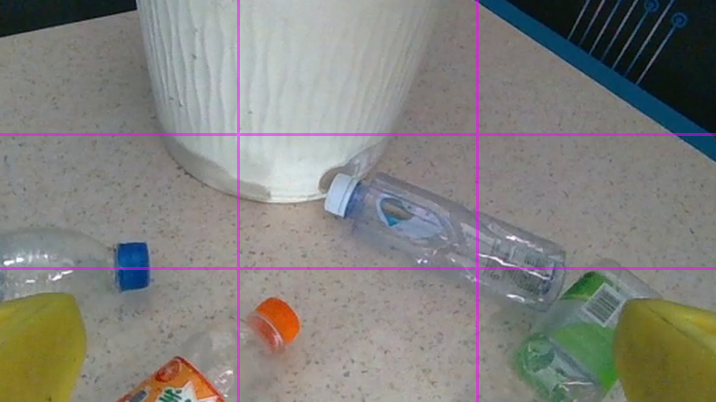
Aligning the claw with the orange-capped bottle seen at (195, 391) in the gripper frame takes 3.1 inches left and 6.8 inches down.
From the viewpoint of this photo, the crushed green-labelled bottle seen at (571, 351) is 12.7 inches away.
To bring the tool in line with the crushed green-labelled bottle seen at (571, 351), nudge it right.
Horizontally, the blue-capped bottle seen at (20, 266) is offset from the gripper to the left.
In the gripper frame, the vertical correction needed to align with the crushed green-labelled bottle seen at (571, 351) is 7.7 inches down.
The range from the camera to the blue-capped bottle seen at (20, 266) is 12.6 inches.
